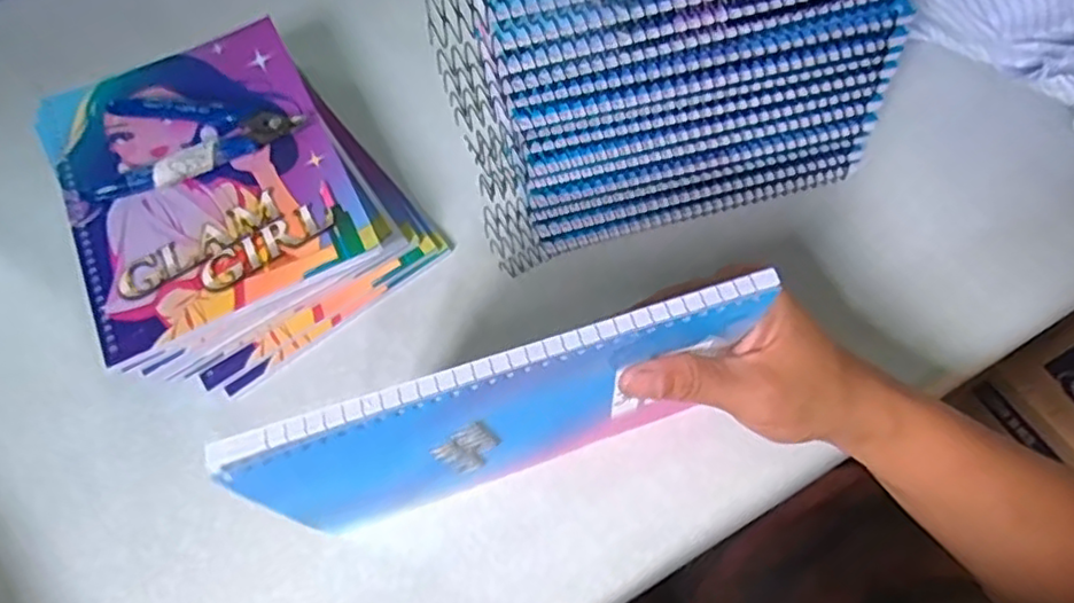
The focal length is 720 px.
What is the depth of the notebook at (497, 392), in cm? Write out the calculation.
Endpoints: (213, 479), (774, 301)
Actual size ≈ 23.2 cm
Size in pixels = √((774 - 213)² + (479 - 301)²) = 589 px
Depth = focal length × actual size / size in pixels = 720 × 23.2 / 589 = 28.4 cm
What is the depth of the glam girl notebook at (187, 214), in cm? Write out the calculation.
Endpoints: (87, 297), (360, 186)
Actual size ≈ 16.7 cm
Size in pixels = √((360 - 87)² + (297 - 186)²) = 295 px
Depth = focal length × actual size / size in pixels = 720 × 16.7 / 295 = 40.8 cm
